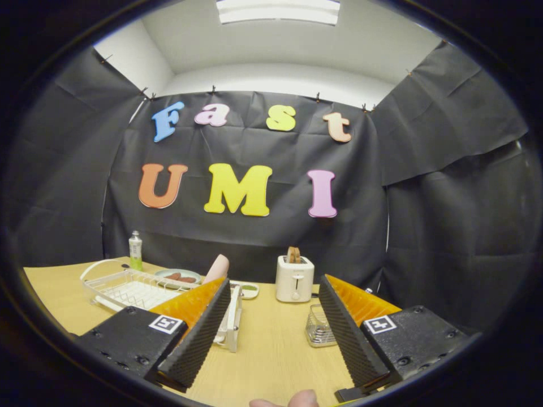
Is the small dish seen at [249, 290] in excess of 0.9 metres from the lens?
No
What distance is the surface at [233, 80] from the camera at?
Approximately 111.5 centimetres
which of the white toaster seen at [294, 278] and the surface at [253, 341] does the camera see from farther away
The white toaster seen at [294, 278]
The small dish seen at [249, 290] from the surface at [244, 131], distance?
Approximately 98.2 centimetres
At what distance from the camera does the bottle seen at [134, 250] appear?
Approximately 56.7 centimetres
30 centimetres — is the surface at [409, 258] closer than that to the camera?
No
